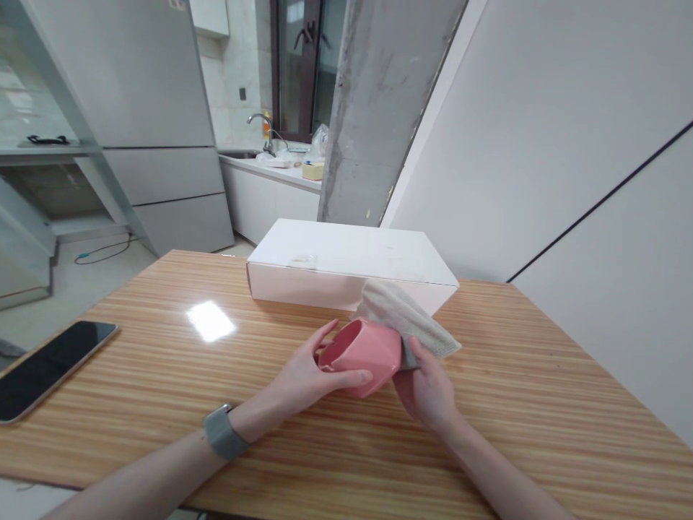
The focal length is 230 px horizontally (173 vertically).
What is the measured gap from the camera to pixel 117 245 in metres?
1.565

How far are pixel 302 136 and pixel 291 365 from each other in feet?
6.535

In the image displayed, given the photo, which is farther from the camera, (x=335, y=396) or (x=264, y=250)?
(x=264, y=250)

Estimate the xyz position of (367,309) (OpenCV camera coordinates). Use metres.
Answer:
(0.030, 0.104, 0.370)

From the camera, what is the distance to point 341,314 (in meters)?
0.425

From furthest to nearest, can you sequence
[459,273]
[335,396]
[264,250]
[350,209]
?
1. [459,273]
2. [350,209]
3. [264,250]
4. [335,396]

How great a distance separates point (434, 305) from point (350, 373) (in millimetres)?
234

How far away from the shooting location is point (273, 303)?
42.1 cm

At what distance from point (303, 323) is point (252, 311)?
0.330ft

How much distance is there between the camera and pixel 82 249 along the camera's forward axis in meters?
1.445

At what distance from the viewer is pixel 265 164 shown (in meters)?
1.125

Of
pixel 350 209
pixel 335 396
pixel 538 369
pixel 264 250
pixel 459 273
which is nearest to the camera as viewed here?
pixel 335 396

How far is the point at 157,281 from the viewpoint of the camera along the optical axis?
0.417 m

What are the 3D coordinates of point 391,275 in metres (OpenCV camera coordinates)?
(0.068, 0.033, 0.384)

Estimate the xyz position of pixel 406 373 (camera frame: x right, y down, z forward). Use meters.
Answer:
(0.066, 0.172, 0.278)

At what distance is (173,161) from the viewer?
104.7 cm

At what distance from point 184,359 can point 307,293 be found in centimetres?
22.8

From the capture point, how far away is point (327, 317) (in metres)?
0.415

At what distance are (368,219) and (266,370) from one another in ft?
1.936

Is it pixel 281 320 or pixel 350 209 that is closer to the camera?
pixel 281 320

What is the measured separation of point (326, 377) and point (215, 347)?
0.215m

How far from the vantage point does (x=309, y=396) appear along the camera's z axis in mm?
224

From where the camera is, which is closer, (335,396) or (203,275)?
(335,396)
